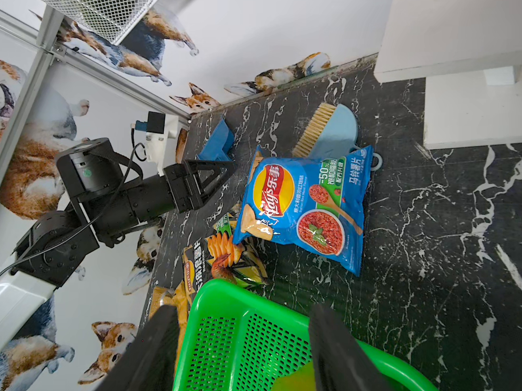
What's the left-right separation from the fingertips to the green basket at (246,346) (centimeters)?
right 0.1 centimetres
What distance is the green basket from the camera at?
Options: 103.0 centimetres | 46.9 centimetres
46.9 centimetres
